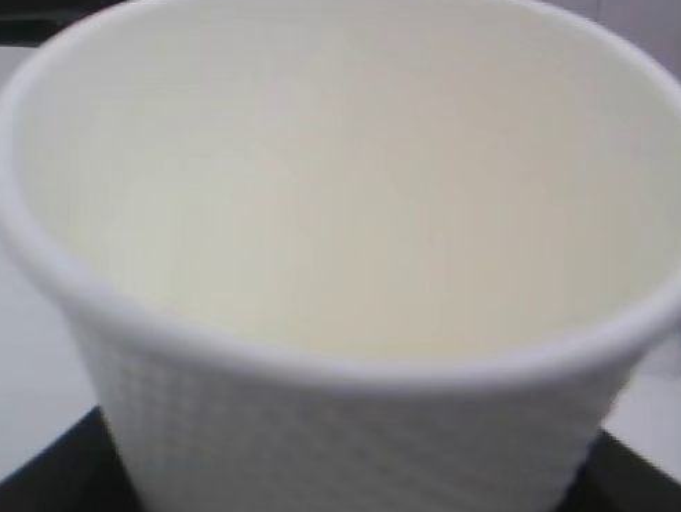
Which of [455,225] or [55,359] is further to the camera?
[55,359]

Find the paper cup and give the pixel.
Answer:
(356, 286)

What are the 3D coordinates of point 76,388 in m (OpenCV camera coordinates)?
(-0.145, 0.072, 0.370)

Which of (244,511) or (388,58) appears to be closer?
(244,511)

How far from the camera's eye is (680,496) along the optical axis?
0.076 metres

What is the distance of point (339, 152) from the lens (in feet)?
0.361

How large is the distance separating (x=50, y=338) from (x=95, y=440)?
0.350m

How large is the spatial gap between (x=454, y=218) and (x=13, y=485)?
0.072m

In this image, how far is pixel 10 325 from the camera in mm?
414

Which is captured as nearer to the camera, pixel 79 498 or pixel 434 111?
pixel 79 498

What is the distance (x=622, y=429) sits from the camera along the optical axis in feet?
1.119

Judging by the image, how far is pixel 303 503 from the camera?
62 mm

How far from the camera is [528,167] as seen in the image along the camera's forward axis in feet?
0.320

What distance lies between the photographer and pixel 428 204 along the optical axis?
4.37 inches

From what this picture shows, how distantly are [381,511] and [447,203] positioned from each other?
0.191 ft

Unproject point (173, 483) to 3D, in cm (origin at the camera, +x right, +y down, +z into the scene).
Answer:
(-1.8, 2.4, 7.1)

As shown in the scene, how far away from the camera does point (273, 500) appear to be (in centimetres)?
6.3

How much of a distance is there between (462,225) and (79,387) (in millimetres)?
318
